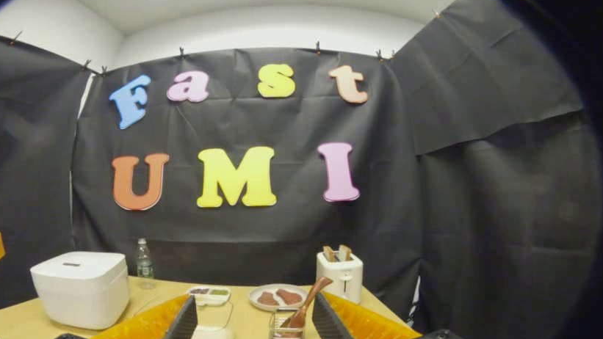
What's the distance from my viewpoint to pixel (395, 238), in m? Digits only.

1.028

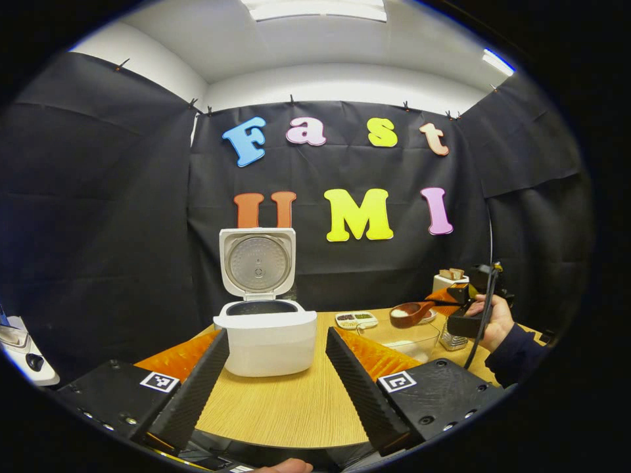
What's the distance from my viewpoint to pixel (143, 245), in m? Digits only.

0.630

